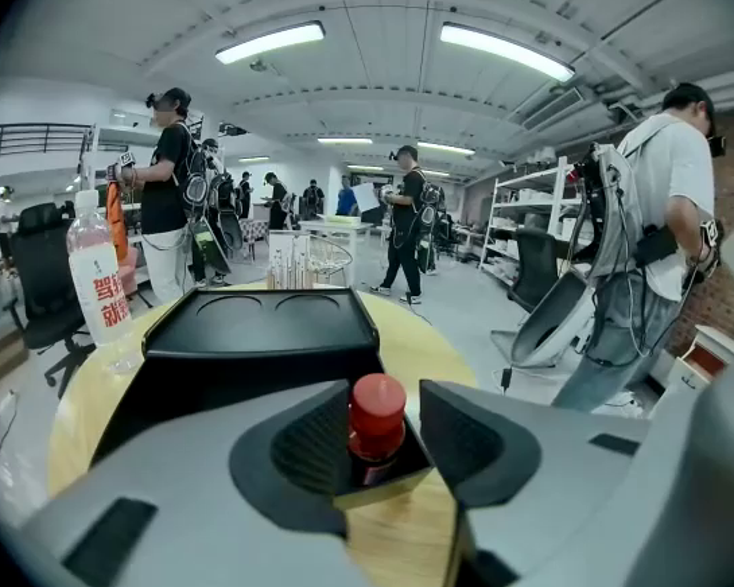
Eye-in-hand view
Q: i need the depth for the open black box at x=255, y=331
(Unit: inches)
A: Approximately 8.1 inches
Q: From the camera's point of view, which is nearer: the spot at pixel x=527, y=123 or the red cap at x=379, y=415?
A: The red cap at x=379, y=415
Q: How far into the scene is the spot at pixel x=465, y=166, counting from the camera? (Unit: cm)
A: Approximately 385.8 centimeters
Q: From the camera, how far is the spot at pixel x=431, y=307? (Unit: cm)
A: Approximately 216.2 centimeters
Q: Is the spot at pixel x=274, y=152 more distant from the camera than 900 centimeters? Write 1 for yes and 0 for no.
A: 0
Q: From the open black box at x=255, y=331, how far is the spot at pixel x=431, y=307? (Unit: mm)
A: Approximately 2127 millimeters
